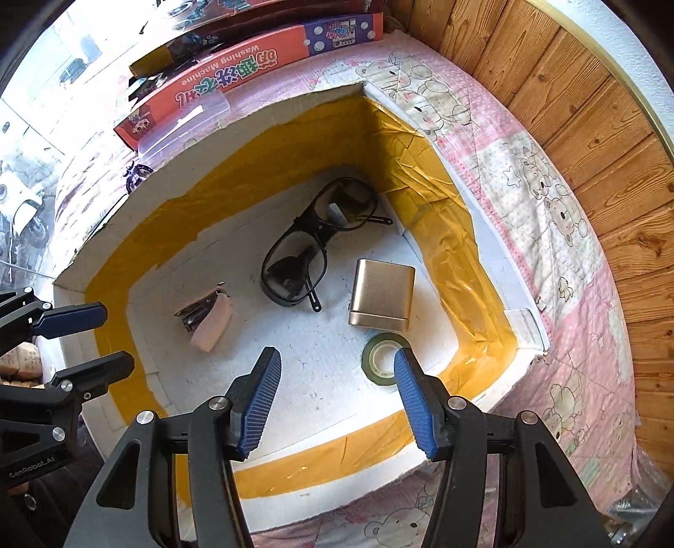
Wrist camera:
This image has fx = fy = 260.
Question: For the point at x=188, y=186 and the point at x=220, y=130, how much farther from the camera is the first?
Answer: 2.6 centimeters

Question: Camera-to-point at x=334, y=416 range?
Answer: 22.3 centimeters

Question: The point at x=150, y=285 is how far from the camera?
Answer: 23.0 centimeters

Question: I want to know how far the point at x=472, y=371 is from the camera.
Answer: 16.8 centimeters

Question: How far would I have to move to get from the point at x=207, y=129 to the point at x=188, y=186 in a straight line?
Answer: 19.1 centimeters

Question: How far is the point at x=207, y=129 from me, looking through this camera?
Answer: 27.3 centimeters

